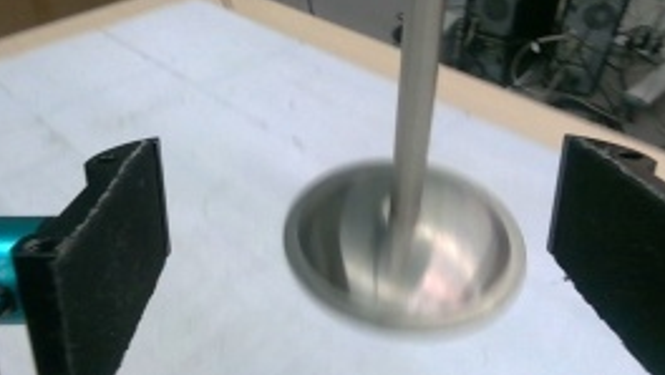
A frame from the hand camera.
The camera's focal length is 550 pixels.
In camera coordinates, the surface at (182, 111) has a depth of 18.2 inches.
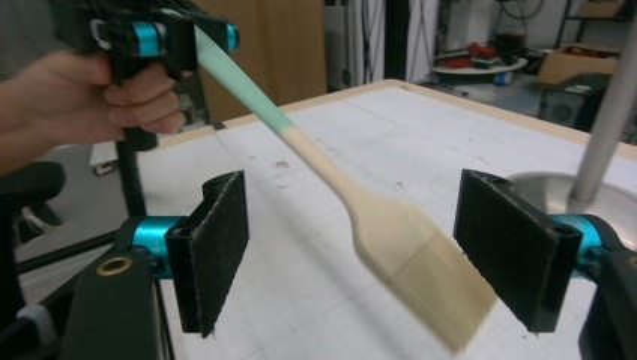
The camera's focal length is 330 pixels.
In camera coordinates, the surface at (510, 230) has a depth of 3.2 inches.
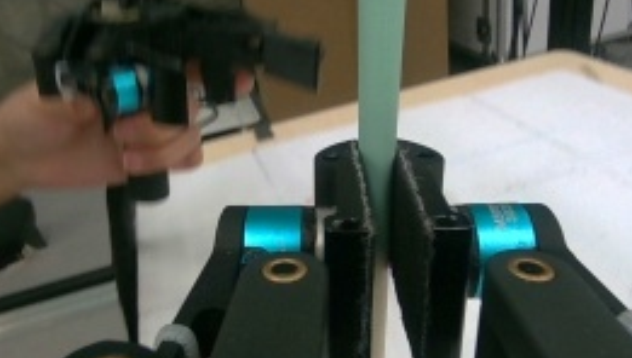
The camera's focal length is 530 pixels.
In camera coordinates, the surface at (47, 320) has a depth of 52.1 inches.
